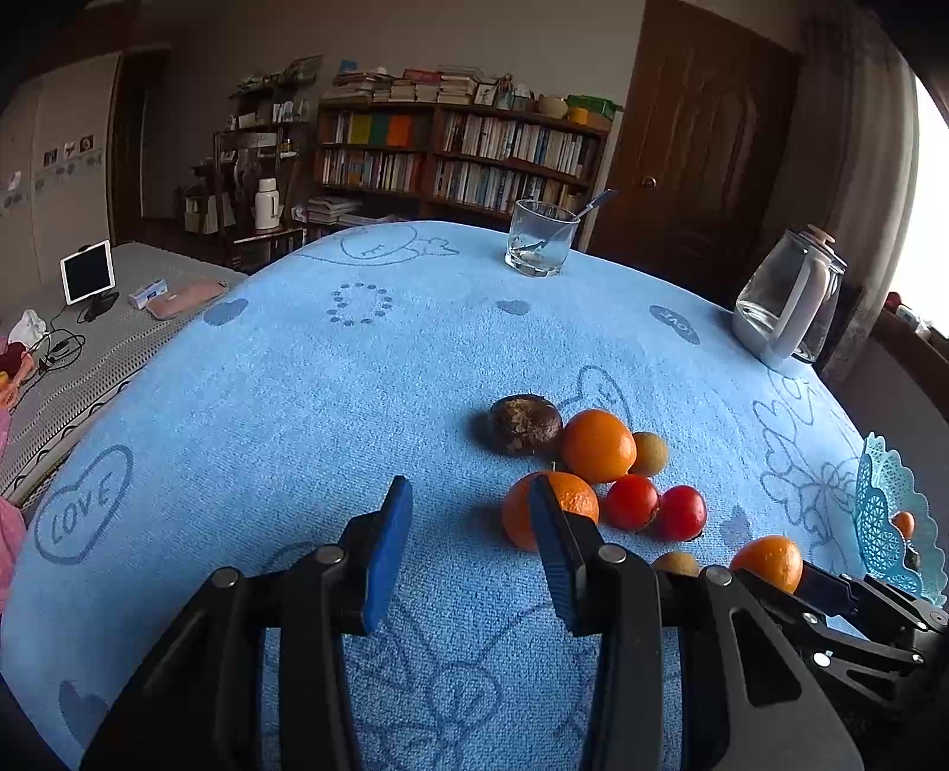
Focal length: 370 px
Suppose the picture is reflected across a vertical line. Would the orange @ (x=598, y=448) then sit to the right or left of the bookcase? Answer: left
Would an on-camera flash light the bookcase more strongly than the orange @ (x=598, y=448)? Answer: no
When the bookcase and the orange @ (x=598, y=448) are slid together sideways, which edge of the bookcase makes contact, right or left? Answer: right
